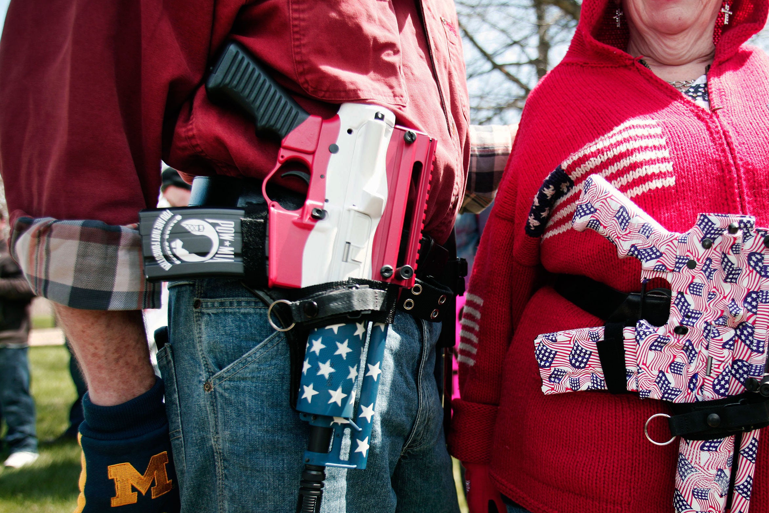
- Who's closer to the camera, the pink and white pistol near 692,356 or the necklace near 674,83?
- the pink and white pistol
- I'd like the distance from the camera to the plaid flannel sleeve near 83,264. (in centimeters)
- Roughly 73 centimeters.
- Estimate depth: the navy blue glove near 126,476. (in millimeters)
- It's about 786 millimeters away.
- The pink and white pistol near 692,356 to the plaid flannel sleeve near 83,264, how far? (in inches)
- roughly 28 inches
